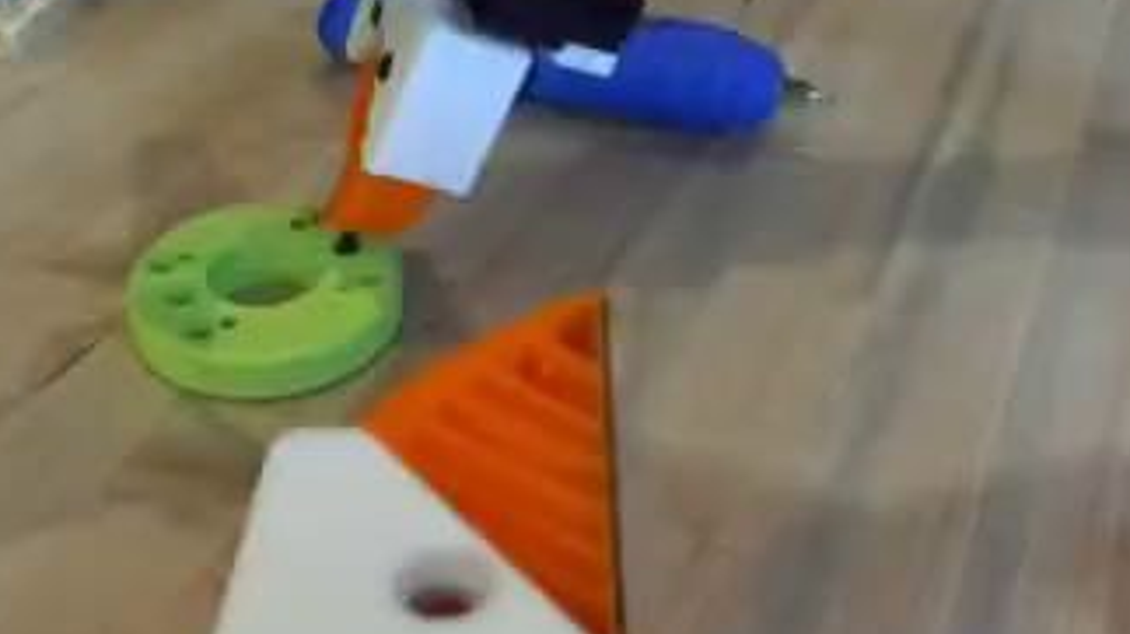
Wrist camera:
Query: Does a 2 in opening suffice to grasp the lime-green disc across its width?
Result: No
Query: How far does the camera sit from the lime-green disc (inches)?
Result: About 17.5 in
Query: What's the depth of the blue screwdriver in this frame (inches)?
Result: About 20.9 in
